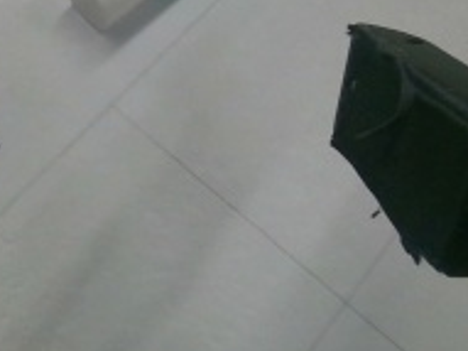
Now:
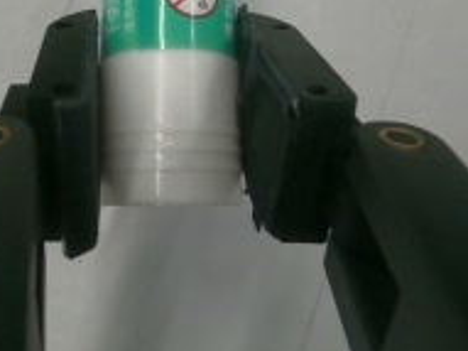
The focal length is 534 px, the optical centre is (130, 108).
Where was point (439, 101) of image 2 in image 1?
out of view
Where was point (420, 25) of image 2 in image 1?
out of view
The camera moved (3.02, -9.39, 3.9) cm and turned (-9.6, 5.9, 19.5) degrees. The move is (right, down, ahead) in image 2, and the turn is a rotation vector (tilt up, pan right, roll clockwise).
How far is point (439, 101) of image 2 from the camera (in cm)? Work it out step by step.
Match in image 1: out of view, so can't triangulate
Depth ≈ 14.2 cm
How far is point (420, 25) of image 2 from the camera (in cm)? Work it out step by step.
Match in image 1: out of view, so can't triangulate
Depth ≈ 14.7 cm
